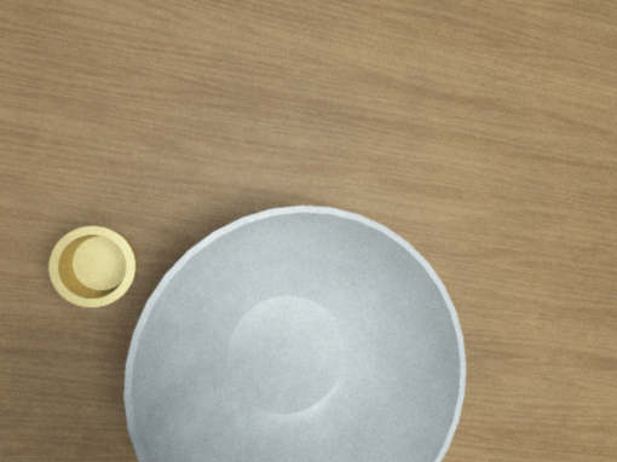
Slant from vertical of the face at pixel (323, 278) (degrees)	54
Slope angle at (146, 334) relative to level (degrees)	71
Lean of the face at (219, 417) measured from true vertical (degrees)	52
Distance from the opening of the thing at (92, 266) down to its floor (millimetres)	28
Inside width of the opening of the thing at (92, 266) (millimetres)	31
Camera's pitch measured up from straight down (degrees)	13
